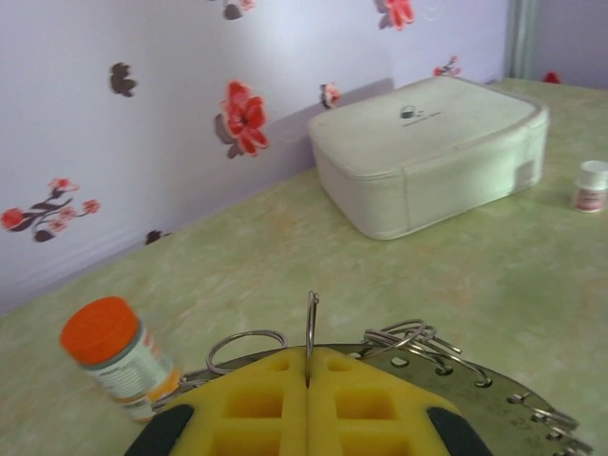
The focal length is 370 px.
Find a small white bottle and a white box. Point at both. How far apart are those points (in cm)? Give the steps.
Small white bottle: pixel (592, 184), depth: about 38.7 cm
White box: pixel (423, 152), depth: about 41.1 cm
Offset across the image: about 17.5 cm
Depth offset = 41.1 - 38.7 = 2.4 cm
Straight-line distance = sqrt(offset across the image^2 + depth offset^2) = sqrt(17.5^2 + 2.4^2) = 17.7 cm
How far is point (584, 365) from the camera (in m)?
0.279
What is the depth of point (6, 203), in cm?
48.3
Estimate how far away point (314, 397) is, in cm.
6.7
